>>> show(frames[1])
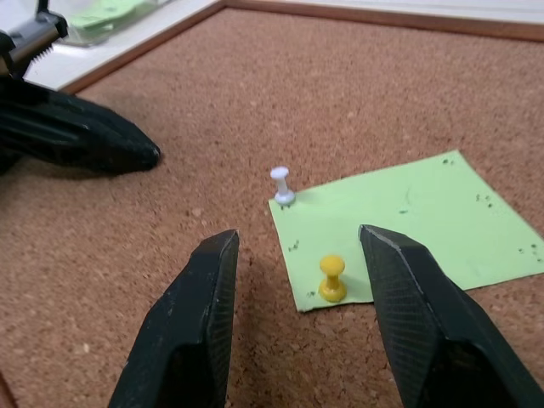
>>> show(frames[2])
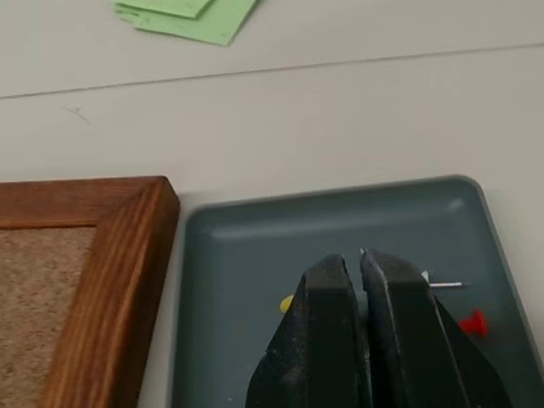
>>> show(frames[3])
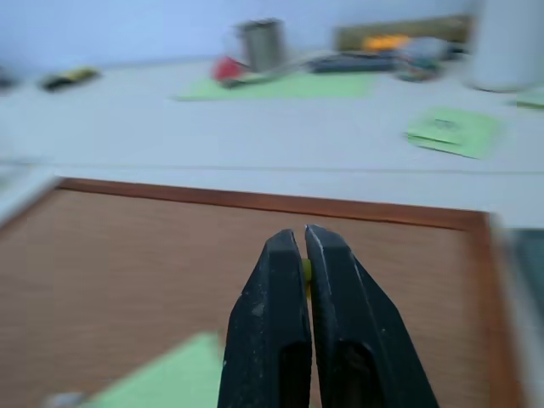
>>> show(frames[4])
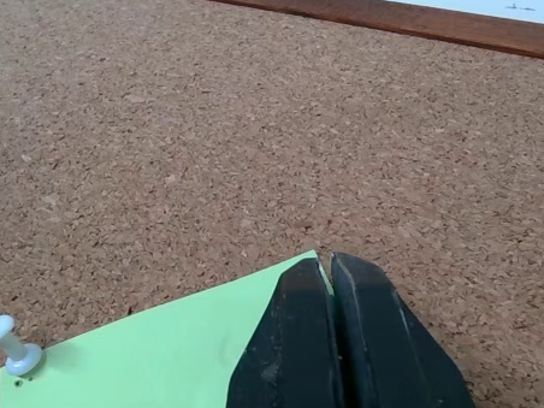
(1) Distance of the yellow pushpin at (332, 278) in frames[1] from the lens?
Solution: 9.4 cm.
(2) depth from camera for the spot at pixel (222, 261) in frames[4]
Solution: 11.9 cm.
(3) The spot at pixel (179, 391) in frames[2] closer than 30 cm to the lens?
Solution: Yes.
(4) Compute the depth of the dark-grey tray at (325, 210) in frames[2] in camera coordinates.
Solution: 16.7 cm.
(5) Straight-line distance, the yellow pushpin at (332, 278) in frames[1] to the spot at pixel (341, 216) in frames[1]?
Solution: 3.2 cm.
